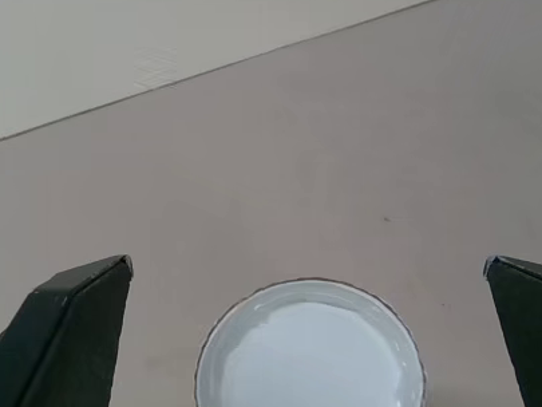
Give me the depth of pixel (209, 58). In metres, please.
around 0.362 metres
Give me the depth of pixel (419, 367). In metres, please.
around 0.106 metres
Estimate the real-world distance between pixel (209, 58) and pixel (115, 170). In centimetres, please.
around 11.7 centimetres
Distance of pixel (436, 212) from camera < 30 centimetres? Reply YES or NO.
YES
